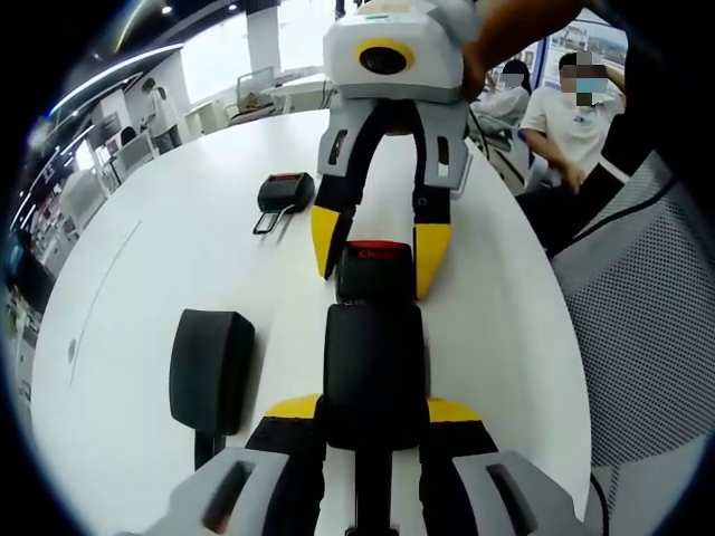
Prompt: Which is nearer to us in this shot, the point at (227, 388) or the point at (315, 190)? Answer in JSON.
Response: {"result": "point at (227, 388)"}

Prompt: So how far away from us is the point at (222, 173) in this picture, in centimetres? Answer in JSON.
Response: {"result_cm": 29.1}

Prompt: Tell me how far it is between the point at (335, 446) and the point at (315, 190). (Unit: centimetres) Answer in JSON.
Response: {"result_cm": 23.9}

Prompt: The point at (335, 446) further away than the point at (274, 214)? Answer in JSON.
Response: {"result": false}

